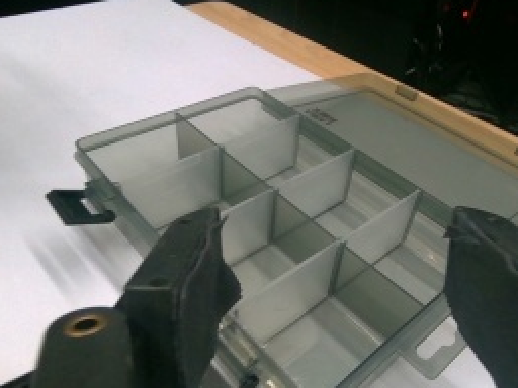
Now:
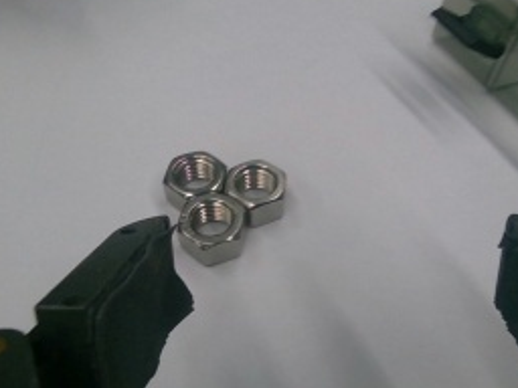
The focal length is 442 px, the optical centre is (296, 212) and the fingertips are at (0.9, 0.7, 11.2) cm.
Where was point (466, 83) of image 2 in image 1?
[114, 238]
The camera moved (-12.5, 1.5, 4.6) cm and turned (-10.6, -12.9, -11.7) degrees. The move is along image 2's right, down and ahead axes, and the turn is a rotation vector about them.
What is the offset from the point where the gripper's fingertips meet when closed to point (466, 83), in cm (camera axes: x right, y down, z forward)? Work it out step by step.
Match in image 1: (114, 238)
Lens distortion: small
With the camera's turn undone = (114, 238) rotated by (10.6, 12.9, 11.7) degrees = (227, 131)
Parallax in x = 227 - 466 = -239 px
Pixels from centre = 227 - 296 = -69 px
Depth = (focal length * move right - pixels from centre * move ahead) / parallax = (442 * (-12.5) - (-69) * 4.6) / (-239) = (-5525 - (-317.4)) / (-239) = -5207.6 / (-239) = 21.8 cm
Right of the camera = (x - centre x) * depth / focal length = (466 - 296) * 21.8 / 442 = 8.4 cm
Down from the camera = (y - centre y) * depth / focal length = (83 - 212) * 21.8 / 442 = -6.4 cm
From the fingertips = (right, down, depth) - fingertips = (8.4, -6.4, 21.8) - (0.9, 0.7, 11.2) = (7.5, -7.1, 10.6) cm
Is that point where the fingertips would close? no
